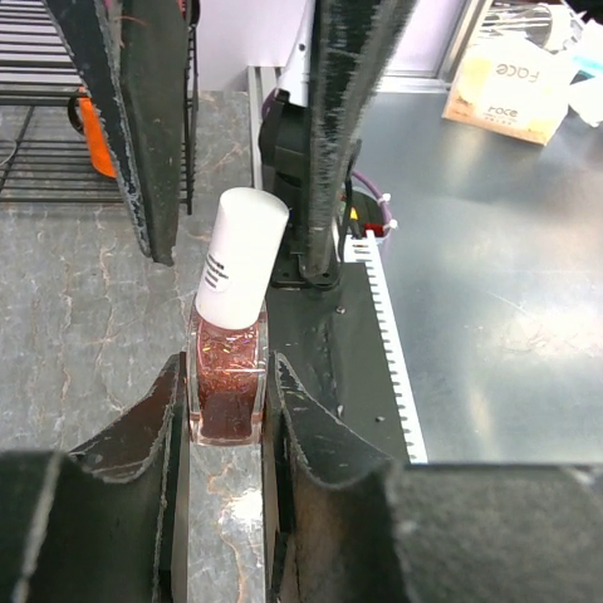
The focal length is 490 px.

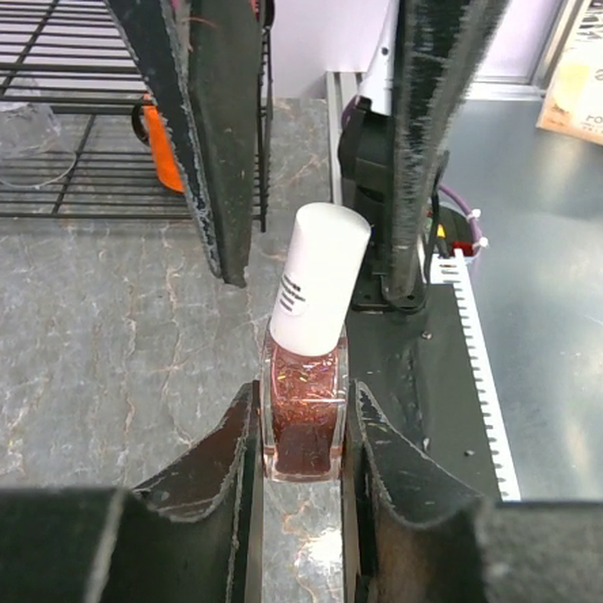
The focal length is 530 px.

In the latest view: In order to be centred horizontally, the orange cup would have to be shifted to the right.
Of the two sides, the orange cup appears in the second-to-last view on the left.
